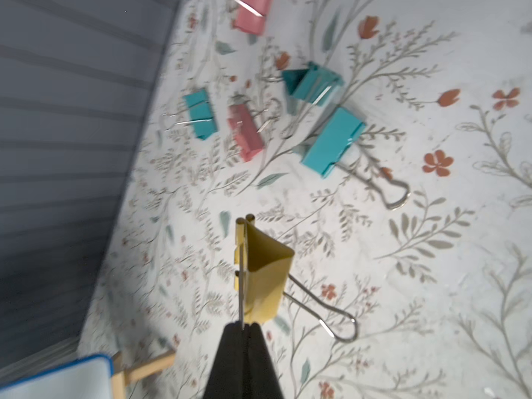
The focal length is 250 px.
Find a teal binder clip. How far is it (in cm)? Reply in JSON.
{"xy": [197, 100], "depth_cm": 29.7}
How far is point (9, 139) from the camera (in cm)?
32.8
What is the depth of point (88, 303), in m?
0.691
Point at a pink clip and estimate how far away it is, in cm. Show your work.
Position in the image: (247, 138)
Opposite edges: (235, 105), (254, 155)
Apparent size = √((254 - 235)² + (155 - 105)²) = 53 px
Real size ≈ 5.2 cm
Distance from the camera = focal length · real size / apparent size = 250 · 5.2 / 53 = 24.5 cm
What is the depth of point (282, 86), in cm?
23.9
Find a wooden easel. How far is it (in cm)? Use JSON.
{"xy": [125, 378], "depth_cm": 35.5}
